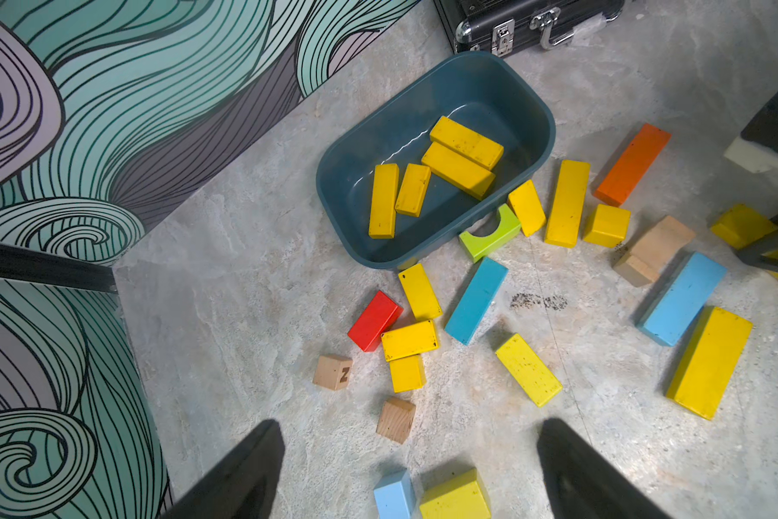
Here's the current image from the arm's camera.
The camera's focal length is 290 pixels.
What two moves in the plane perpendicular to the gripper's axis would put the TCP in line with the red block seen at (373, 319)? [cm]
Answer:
Move 4.0 centimeters left and 10.6 centimeters down.
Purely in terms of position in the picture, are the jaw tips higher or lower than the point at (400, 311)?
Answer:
The jaw tips are lower in the picture.
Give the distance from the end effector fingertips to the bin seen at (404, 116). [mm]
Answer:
338 millimeters.
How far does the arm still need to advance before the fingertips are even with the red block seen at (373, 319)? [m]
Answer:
Around 0.193 meters to go.
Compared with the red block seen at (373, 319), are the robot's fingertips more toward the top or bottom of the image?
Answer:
The robot's fingertips are nearer the bottom of the image than the red block seen at (373, 319).
